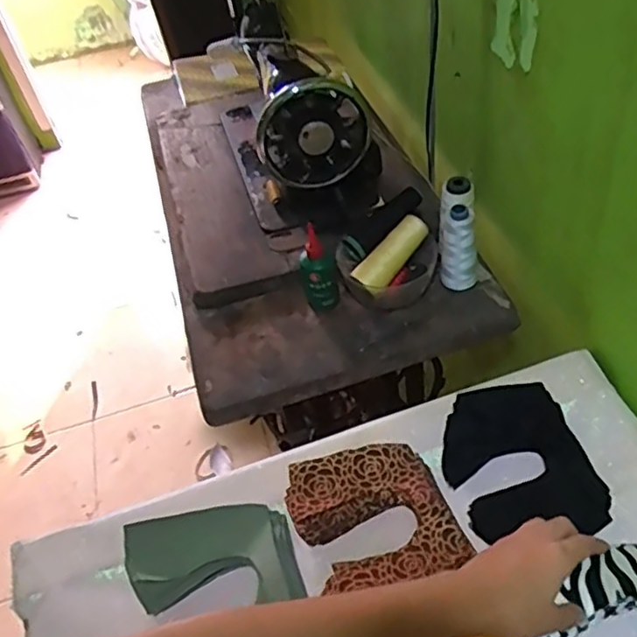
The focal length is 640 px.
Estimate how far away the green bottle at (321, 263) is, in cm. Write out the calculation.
Edge pixels: (308, 223), (327, 310)
Physical size ≈ 10.7 cm
Apparent size = sqrt((327 - 308)^2 + (310 - 223)^2) = 89 px
Distance from the camera = focal length * physical size / apparent size = 640 * 10.7 / 89 = 76.9 cm
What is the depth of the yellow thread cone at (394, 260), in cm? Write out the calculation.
Edge pixels: (424, 223), (362, 286)
Physical size ≈ 10.7 cm
Apparent size = sqrt((424 - 362)^2 + (286 - 223)^2) = 88 px
Distance from the camera = focal length * physical size / apparent size = 640 * 10.7 / 88 = 77.8 cm
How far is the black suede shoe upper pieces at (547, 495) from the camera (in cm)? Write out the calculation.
Edge pixels: (443, 477), (602, 478)
Physical size ≈ 15.0 cm
Apparent size = sqrt((602 - 443)^2 + (478 - 477)^2) = 159 px
Distance from the camera = focal length * physical size / apparent size = 640 * 15.0 / 159 = 60.4 cm
